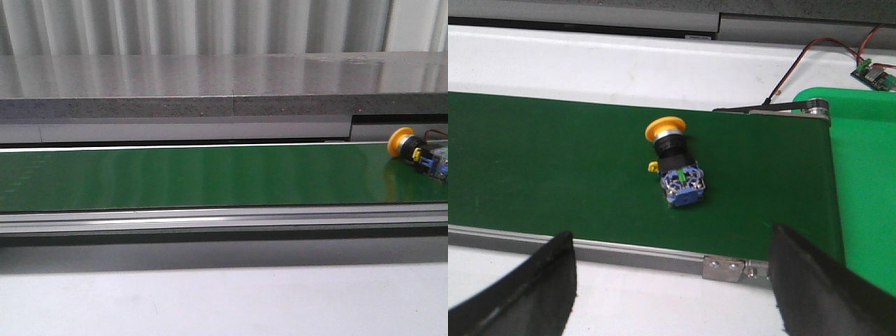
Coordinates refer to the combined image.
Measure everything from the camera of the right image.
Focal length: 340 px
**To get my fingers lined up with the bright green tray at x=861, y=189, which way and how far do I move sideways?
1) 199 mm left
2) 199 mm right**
2

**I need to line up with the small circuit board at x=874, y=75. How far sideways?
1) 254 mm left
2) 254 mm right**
2

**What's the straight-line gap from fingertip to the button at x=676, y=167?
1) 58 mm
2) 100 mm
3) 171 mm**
3

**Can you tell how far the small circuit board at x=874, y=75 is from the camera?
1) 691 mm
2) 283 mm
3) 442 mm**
3

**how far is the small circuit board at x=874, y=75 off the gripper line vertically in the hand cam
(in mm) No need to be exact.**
16 mm up

